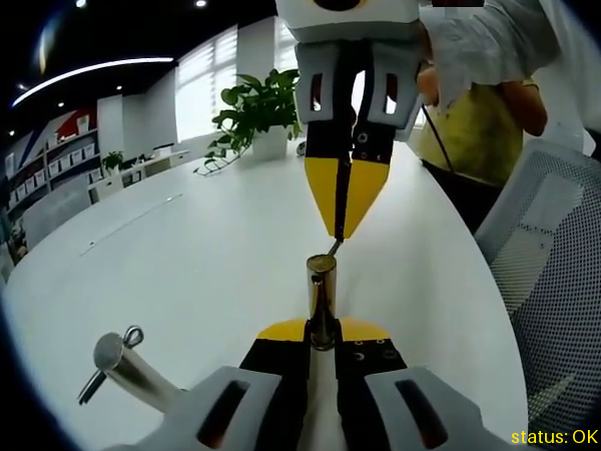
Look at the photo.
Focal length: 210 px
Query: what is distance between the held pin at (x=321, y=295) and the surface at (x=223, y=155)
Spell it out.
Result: sixty-one centimetres
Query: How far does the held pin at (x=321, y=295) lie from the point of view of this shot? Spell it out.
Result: nine centimetres
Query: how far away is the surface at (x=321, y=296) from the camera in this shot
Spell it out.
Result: nine centimetres
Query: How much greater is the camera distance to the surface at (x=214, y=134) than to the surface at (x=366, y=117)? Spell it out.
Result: two hundred seventy-seven centimetres
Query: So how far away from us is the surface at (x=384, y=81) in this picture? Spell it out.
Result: nine centimetres
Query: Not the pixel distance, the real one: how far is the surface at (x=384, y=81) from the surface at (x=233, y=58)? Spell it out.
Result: three hundred thirty-six centimetres
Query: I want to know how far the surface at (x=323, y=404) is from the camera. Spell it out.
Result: eight centimetres
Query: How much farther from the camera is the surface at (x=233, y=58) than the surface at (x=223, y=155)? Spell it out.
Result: one hundred sixty-seven centimetres
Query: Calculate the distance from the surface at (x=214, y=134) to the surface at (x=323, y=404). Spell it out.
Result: three hundred forty-three centimetres
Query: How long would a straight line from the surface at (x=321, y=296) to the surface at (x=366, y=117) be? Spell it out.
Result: nine centimetres
